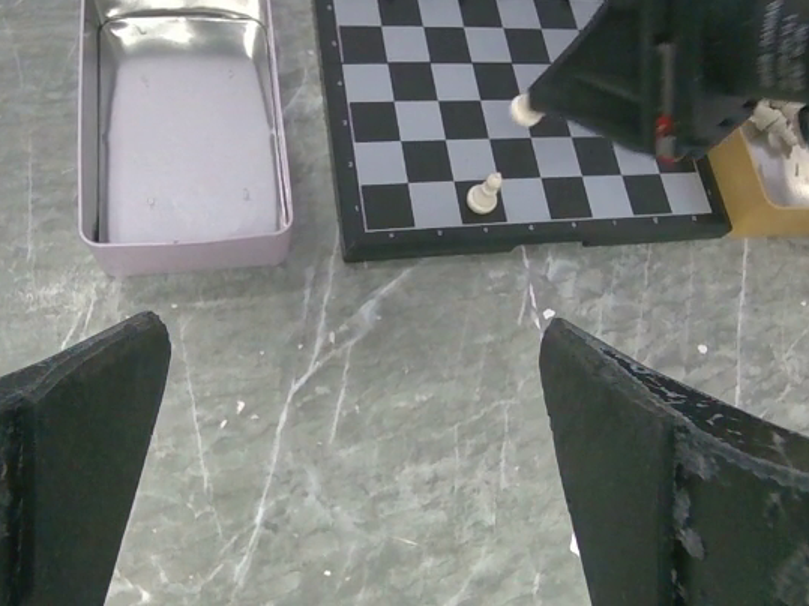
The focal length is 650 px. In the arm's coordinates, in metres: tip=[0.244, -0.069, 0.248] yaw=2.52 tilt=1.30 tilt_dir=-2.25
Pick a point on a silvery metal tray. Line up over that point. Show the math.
Silvery metal tray: at (182, 141)
Spot straight below the gripper: (284, 446)
Offset right in the picture ≈ -0.080 m
Offset up in the picture ≈ 0.190 m
Picture right, in the arm's axes = (cos(yaw), sin(yaw)) = (cos(2.52), sin(2.52)) = (-0.813, 0.582)
Picture up, in the arm's axes = (-sin(yaw), cos(yaw)) = (-0.582, -0.813)
Move = offset right × picture right + offset up × picture up = -0.080 × (-0.813, 0.582) + 0.190 × (-0.582, -0.813) = (-0.046, -0.201) m
Target = tip + move = (0.244, -0.069) + (-0.046, -0.201) = (0.198, -0.270) m
Distance to move = √((-0.046)² + (-0.201)²) = 0.206 m
Lined up already (within 0.02 m)? 0.206 ≥ 0.02, so no
